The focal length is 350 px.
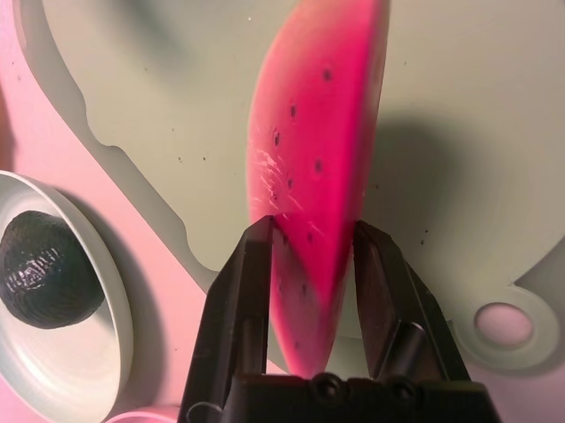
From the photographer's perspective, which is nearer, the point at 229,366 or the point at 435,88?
the point at 229,366

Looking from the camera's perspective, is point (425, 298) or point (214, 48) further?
point (214, 48)

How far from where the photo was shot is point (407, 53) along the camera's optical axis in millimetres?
136

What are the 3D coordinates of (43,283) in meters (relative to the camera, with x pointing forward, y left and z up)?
(0.197, 0.135, -0.041)

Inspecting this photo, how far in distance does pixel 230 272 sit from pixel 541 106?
118 millimetres

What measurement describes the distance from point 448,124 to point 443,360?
0.313 ft

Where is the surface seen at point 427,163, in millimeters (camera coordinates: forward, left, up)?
(142, -59, 20)

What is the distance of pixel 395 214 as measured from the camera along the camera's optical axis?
153 millimetres

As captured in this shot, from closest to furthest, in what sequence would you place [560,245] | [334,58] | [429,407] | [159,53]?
[429,407] < [334,58] < [560,245] < [159,53]

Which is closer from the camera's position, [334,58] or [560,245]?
[334,58]

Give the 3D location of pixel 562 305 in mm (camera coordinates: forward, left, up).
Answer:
(131, -105, -35)

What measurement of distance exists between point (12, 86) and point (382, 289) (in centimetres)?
27.8

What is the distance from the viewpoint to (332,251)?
97mm

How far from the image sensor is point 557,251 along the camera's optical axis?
5.01 inches

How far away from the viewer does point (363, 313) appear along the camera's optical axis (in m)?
0.107

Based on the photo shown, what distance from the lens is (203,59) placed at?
0.174m

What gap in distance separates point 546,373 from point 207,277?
0.167 meters

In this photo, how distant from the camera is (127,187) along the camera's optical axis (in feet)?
0.715

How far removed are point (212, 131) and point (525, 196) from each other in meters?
0.141

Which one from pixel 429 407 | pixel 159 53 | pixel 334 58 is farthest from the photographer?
pixel 159 53

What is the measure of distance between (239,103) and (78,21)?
0.112 metres

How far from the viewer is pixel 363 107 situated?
84 millimetres

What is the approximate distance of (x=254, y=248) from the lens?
0.100 metres
